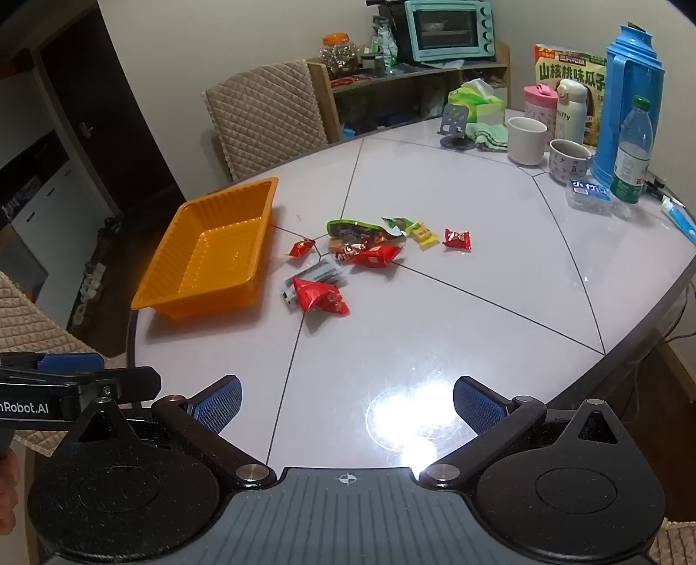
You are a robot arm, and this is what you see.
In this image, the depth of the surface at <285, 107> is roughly 112.8 cm.
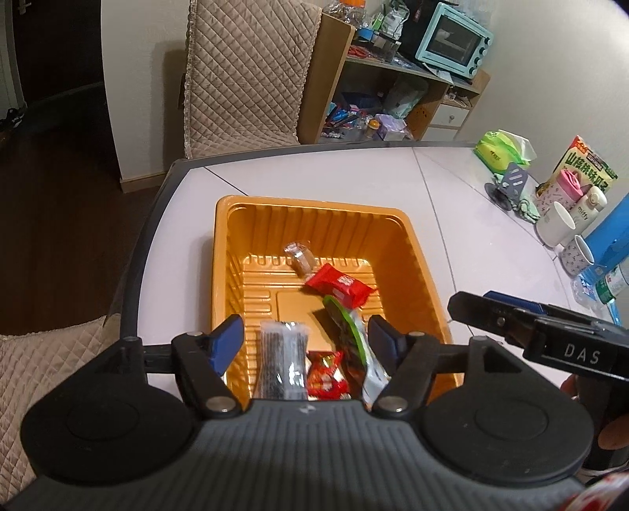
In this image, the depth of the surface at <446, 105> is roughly 114.4 cm.
